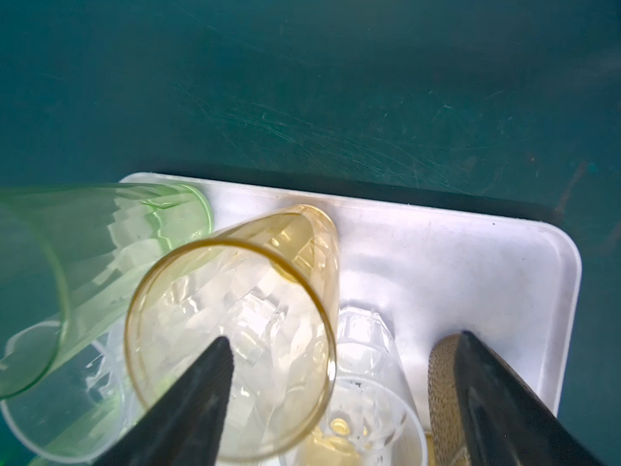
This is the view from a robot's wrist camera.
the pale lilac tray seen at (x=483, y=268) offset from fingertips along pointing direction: 126 mm
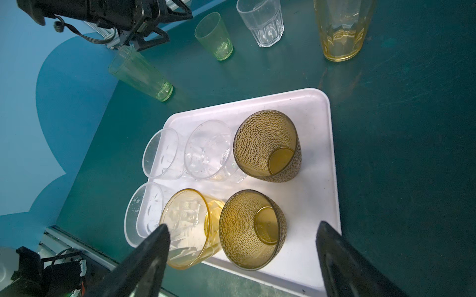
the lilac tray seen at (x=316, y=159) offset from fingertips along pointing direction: 151 mm
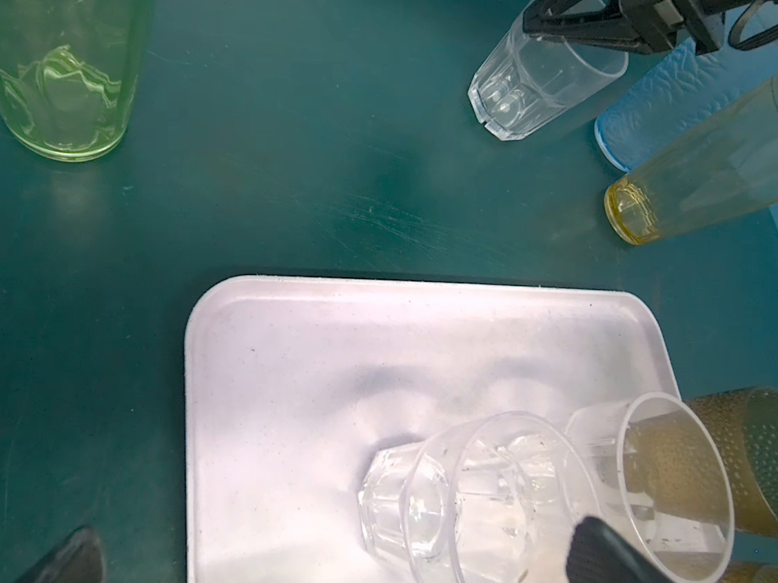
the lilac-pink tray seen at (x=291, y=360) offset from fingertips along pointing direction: 141 mm
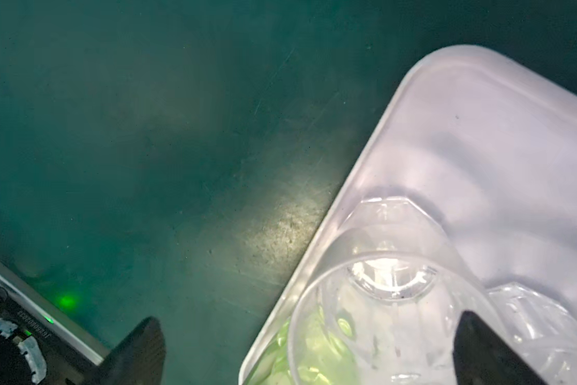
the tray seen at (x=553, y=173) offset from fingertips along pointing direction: 102 mm
